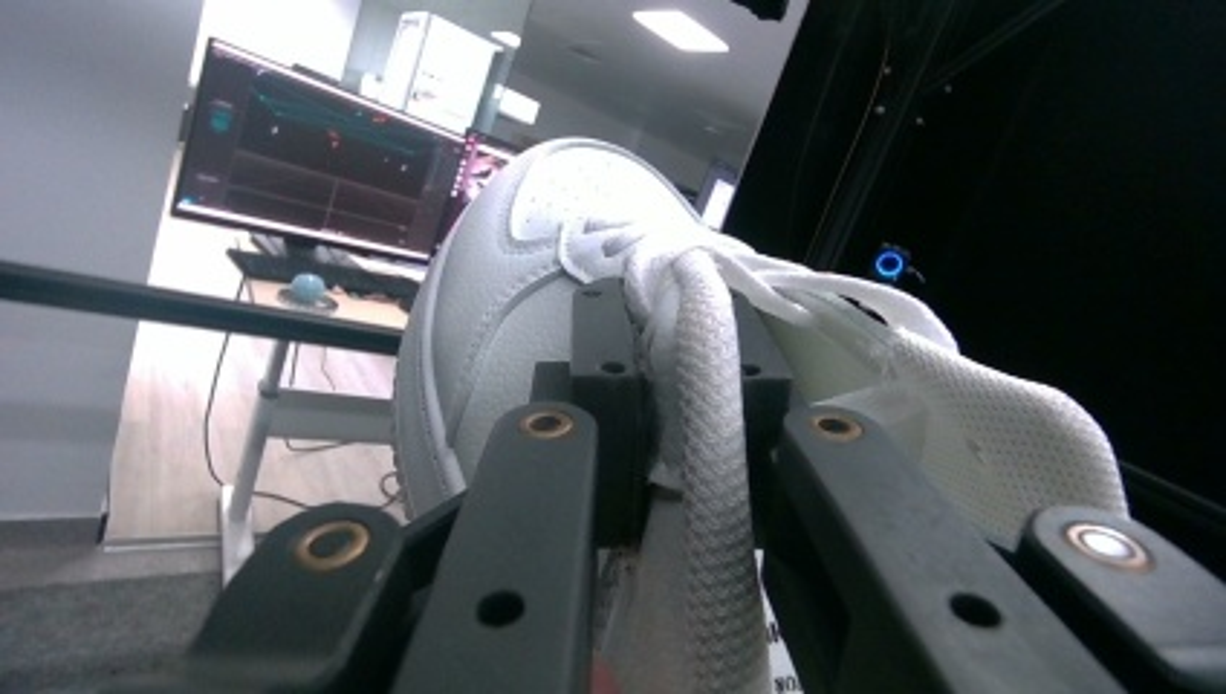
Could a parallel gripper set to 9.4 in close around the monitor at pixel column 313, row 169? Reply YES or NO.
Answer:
NO
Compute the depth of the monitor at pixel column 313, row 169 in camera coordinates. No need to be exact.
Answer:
~140 cm
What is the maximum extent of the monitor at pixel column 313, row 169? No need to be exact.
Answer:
~58 cm
